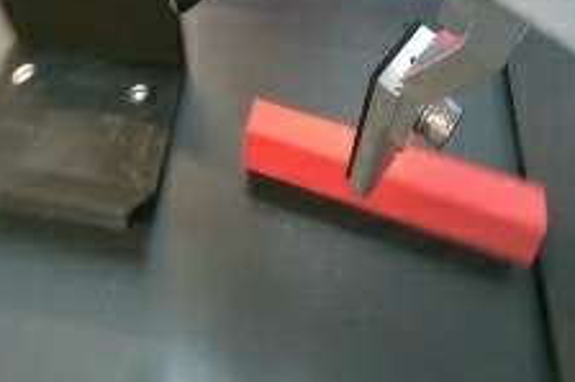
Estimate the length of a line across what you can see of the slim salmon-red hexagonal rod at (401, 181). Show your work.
True size ≈ 14.8 cm
Opposite edges: (247, 130), (544, 229)
Size in the image = √((544 − 247)² + (229 − 130)²) = 313 px
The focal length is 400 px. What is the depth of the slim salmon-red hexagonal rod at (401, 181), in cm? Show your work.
Depth = focal length × true size / size in the image = 400 × 14.8 / 313 = 18.9 cm
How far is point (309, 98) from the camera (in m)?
0.256
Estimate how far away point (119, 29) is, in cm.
24.6
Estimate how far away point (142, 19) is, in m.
0.237
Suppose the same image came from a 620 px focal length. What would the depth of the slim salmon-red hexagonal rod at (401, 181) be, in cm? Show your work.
Depth = focal length × true size / size in the image = 620 × 14.8 / 313 = 29.3 cm
